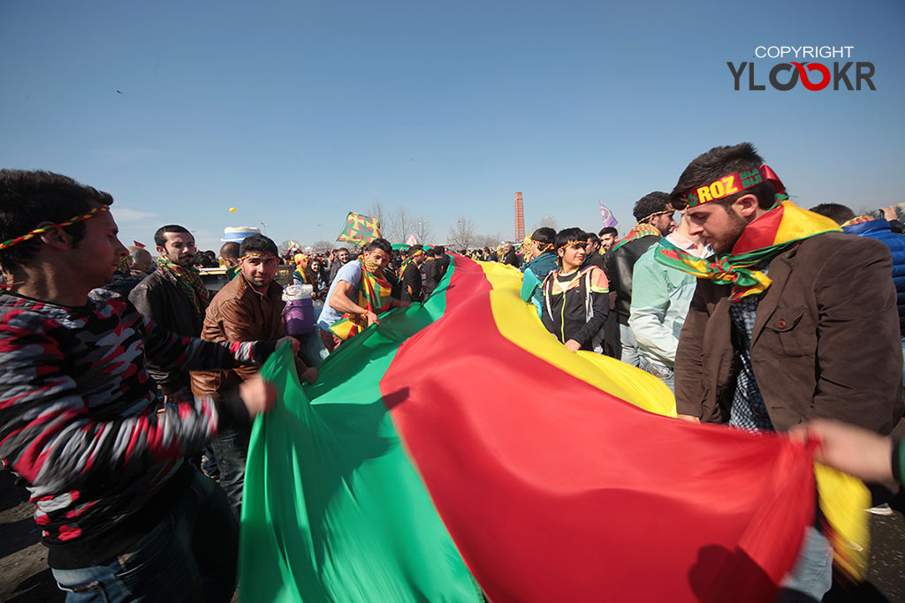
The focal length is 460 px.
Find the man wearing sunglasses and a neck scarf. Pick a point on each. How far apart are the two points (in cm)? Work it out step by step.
Man wearing sunglasses: at (574, 294), depth ≈ 263.1 cm
Neck scarf: at (750, 250), depth ≈ 125.0 cm
Offset across the image ≈ 15.2 cm
Depth offset = 263.1 - 125.0 = 138.1 cm
Distance = √(offset across the image² + depth offset²) = √(15.2² + 138.1²) = 138.9 cm
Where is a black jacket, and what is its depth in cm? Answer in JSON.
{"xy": [168, 316], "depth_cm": 205.3}
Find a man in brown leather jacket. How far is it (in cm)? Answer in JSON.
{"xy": [243, 324], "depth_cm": 182.6}
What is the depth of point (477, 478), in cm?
145.0
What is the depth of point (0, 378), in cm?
89.2
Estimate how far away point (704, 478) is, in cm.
115.2
